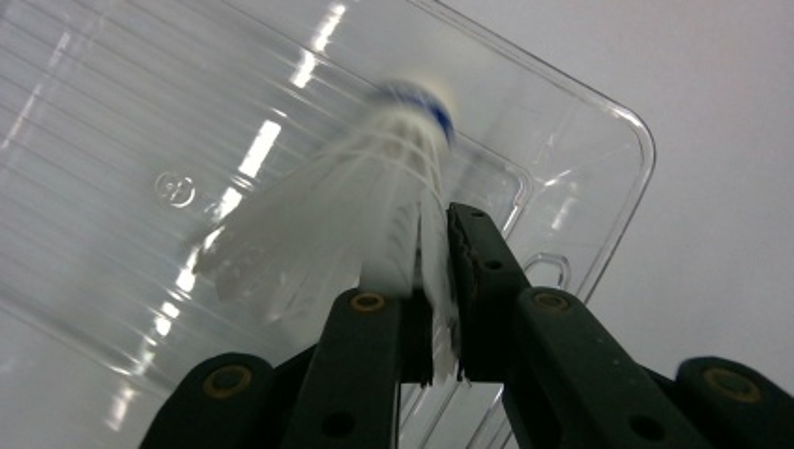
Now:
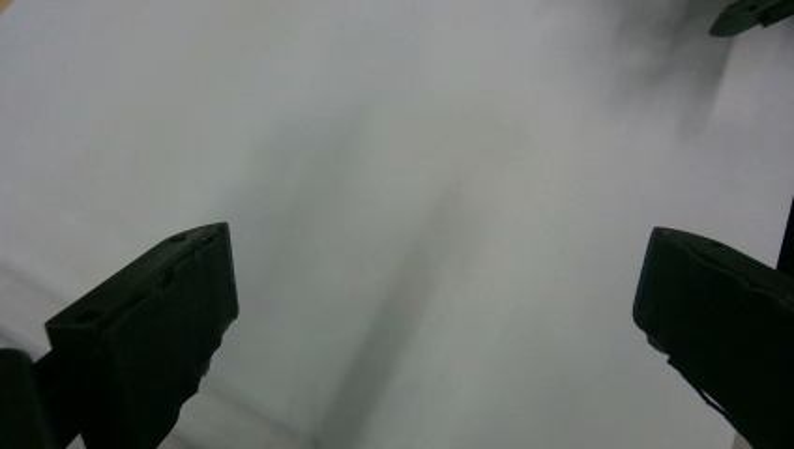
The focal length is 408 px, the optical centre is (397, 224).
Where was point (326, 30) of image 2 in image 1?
out of view
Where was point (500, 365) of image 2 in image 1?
[750, 97]
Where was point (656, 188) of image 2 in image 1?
out of view
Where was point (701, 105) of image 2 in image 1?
out of view
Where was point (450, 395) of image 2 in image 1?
[685, 129]
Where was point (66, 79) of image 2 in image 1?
out of view
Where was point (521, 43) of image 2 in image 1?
out of view
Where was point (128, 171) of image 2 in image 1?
out of view
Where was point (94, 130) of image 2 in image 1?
out of view
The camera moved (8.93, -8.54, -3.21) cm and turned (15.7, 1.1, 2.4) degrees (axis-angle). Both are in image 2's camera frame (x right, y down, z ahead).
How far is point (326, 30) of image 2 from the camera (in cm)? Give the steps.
In image 1: out of view, so can't triangulate
Depth by eye ≈ 26.6 cm
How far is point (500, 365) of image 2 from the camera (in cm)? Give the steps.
In image 1: (750, 97)
Lens distortion: small
With the camera's turn undone = (750, 97) rotated by (-15.7, -1.1, -2.4) degrees = (717, 200)
Disparity in x = 717 - 500 = 217 px
Pixels from centre = 717 - 397 = 320 px
Depth = (focal length * move right - pixels from centre * move ahead) / disparity = (408 * 8.93 - 320 * (-3.21)) / 217 = (3643.44 - (-1027.2)) / 217 = 4670.64 / 217 = 21.5 cm
